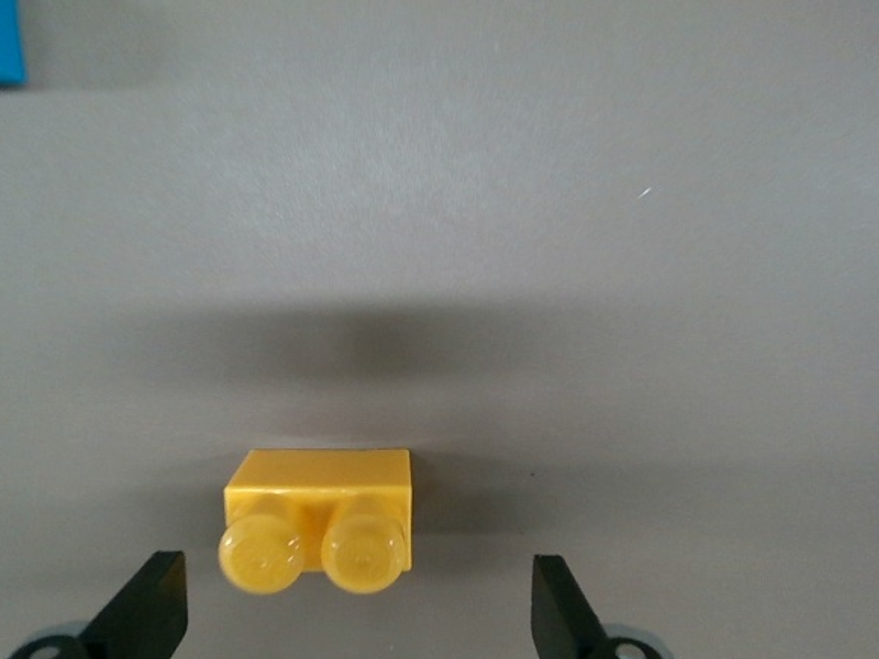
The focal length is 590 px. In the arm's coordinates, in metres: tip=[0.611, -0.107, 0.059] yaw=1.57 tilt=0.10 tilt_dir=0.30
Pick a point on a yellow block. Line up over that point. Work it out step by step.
Yellow block: pixel (328, 512)
Spot straight below the gripper: (363, 534)
Error right in the picture ≈ -0.013 m
Error up in the picture ≈ -0.001 m
Picture right, in the arm's axes = (cos(yaw), sin(yaw)) = (cos(1.57), sin(1.57)) = (0.001, 1.000)
Picture up, in the arm's axes = (-sin(yaw), cos(yaw)) = (-1.000, 0.001)
Move = error right · picture right + error up · picture up = -0.013 · (0.001, 1.000) + (-0.001) · (-1.000, 0.001) = (0.001, -0.013) m
Goal = tip + move = (0.611, -0.107) + (0.001, -0.013) = (0.612, -0.120) m
Length of the move = √(0.001² + (-0.013)²) = 0.013 m
Already lined up (within 0.02 m)? 0.013 < 0.02, so yes
